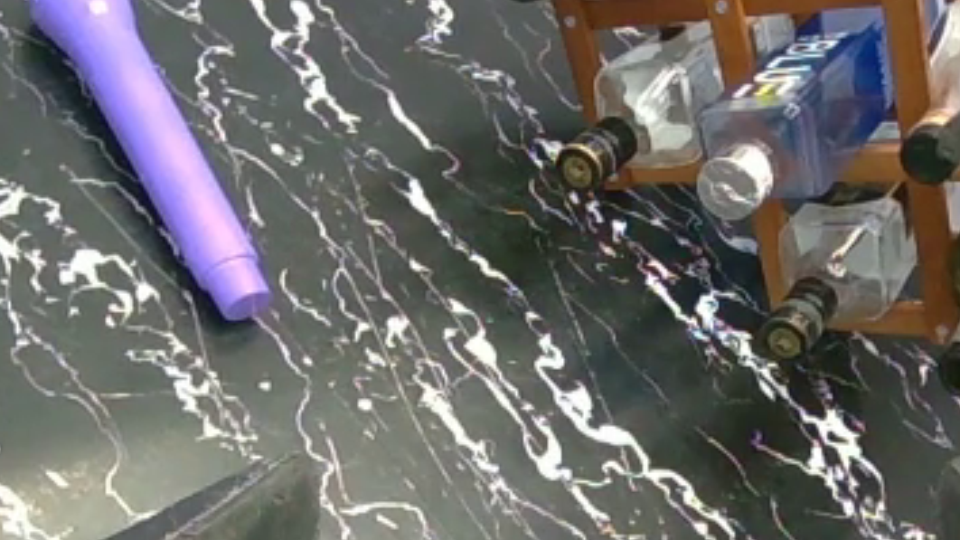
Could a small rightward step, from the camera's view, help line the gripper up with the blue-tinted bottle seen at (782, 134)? yes
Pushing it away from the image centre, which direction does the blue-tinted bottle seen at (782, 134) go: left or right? right
